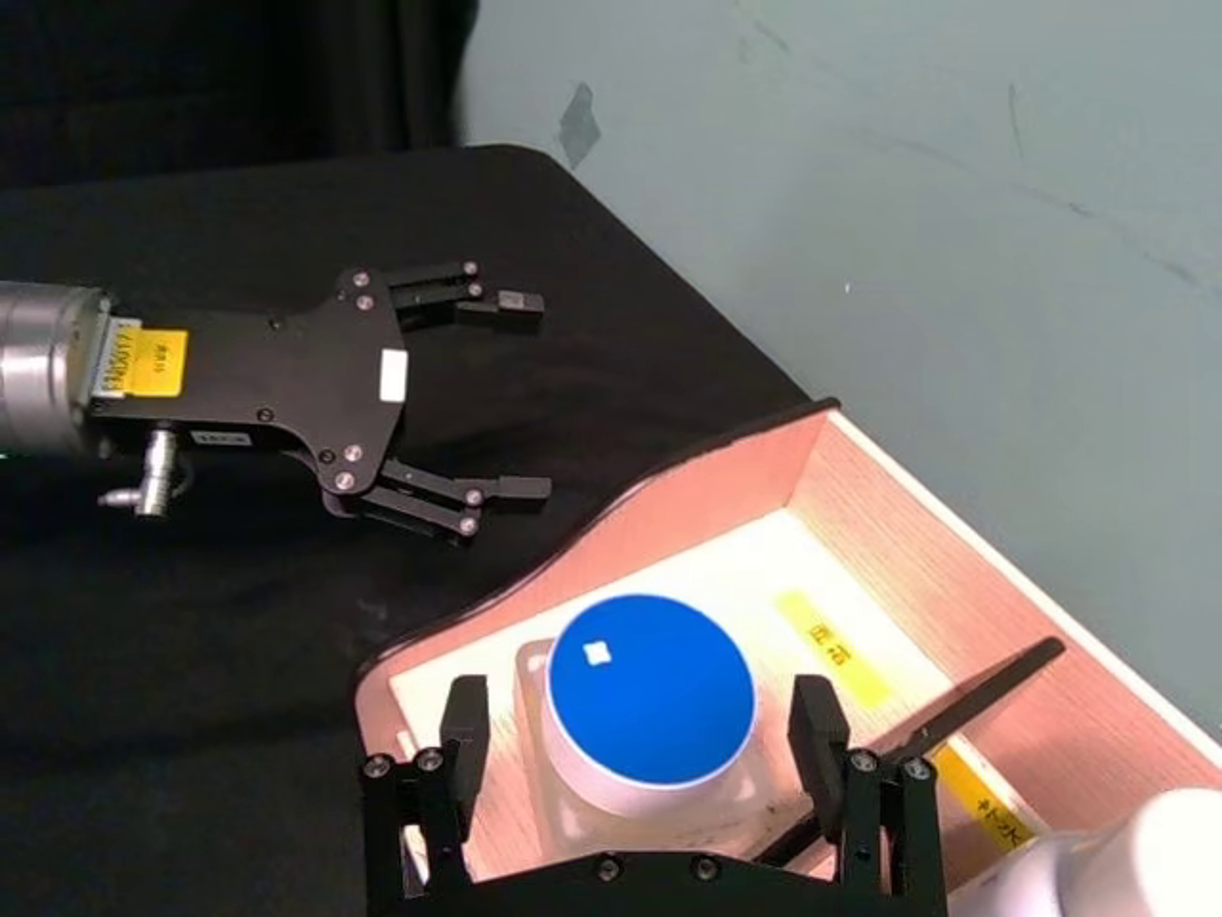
<question>Checking: how far is the blue lid from my camera right now? (Unit: millimeters) Answer in a sentence.</question>
<answer>The depth of the blue lid is 186 mm.</answer>
<question>Planning a pinch grasp on the blue lid: how wide is it? (Unit: millimeters) Answer in a sentence.</question>
<answer>The physical width of the blue lid comes out to 51 mm.</answer>
